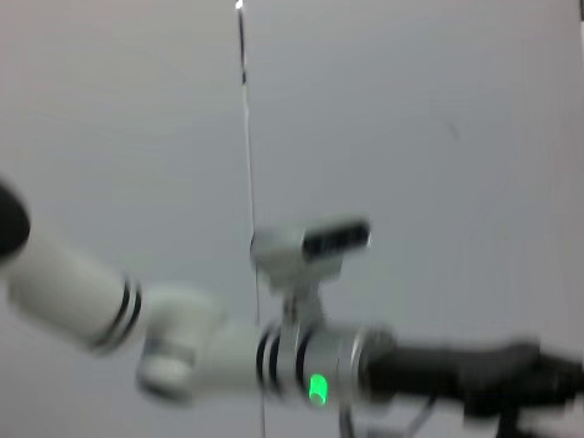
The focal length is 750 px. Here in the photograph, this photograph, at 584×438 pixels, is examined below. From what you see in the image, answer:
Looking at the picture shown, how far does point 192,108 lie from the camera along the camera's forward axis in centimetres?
87.9

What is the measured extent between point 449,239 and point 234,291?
0.272 metres

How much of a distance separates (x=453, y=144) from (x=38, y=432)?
0.591m

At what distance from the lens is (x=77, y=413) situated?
2.778 feet

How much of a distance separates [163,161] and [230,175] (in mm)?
79

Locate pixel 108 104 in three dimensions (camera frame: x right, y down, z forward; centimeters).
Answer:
(-21.2, -13.2, 86.4)

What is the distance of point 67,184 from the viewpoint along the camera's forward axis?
85.4cm

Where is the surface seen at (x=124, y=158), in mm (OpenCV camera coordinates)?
(-194, -69, 865)

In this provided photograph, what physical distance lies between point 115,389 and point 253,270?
207mm

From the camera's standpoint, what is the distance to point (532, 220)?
0.943 m

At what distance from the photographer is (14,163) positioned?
0.846 m

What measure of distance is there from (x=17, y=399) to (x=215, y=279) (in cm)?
25.6

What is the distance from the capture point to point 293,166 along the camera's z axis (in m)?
0.893

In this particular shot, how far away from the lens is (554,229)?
948mm

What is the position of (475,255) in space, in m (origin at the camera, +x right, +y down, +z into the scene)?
(0.227, 0.045, 0.931)

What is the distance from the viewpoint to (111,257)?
86.0cm

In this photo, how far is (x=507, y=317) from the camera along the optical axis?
36.92 inches

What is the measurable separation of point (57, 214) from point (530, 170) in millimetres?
573
